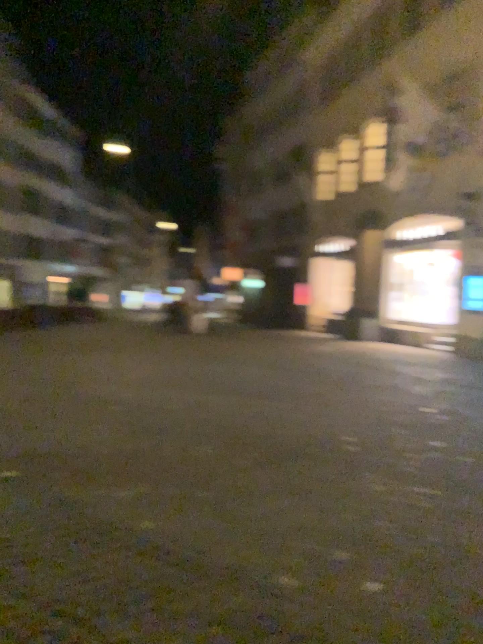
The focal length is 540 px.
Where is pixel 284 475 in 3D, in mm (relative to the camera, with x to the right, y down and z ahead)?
(348, 1278, 4332)

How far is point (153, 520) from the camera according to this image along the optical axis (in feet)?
11.5

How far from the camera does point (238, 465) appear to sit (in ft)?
14.9

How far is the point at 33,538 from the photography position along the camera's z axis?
326 centimetres

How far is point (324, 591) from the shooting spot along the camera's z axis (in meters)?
2.74

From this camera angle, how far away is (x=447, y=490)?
4.07 metres

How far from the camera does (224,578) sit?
2830 mm

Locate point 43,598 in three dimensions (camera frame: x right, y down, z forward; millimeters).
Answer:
(-959, 1376, 2639)

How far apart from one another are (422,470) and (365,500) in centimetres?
88

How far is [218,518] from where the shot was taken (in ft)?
11.6

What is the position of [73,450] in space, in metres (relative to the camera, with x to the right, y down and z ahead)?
(-1.48, 1.19, 4.80)

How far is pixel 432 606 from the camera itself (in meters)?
2.64

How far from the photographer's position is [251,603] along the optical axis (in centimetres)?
262

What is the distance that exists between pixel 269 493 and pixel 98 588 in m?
1.56
